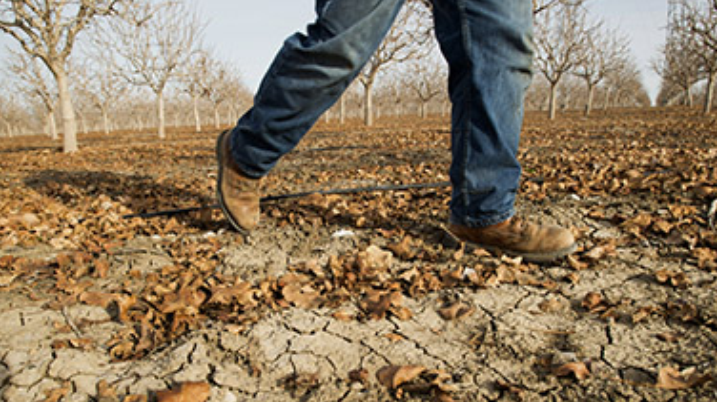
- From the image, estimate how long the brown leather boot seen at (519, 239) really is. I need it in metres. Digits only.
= 0.276
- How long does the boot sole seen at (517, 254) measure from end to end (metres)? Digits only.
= 0.283
